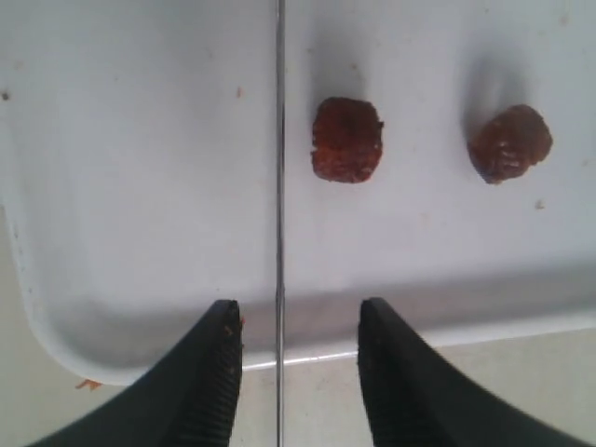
1. How far does the spot at pixel <242, 115> lie from the point of view of this shot? [centimetres] Return JSON.
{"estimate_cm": 14.9}
2. I wonder if the spot at pixel <143, 378> is further away from the camera than the spot at pixel <522, 200>. Return JSON.
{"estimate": false}
3. the depth at the spot at pixel <337, 220>? [centimetres] Return JSON.
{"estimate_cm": 15.5}
4. Distance of the spot at pixel <482, 222> from the lens? [centimetres] Return JSON.
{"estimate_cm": 15.7}
5. Estimate how far from the lens the spot at pixel <42, 364> is. [centimetres] Return JSON.
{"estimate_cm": 16.0}
6. Give me the depth of the spot at pixel <56, 67>. [centimetres] Return JSON.
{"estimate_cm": 14.4}
7. Judging from the image, how far is the spot at pixel <337, 220> from the spot at pixel <482, 222>? [centimetres] Return JSON.
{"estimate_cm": 5.0}
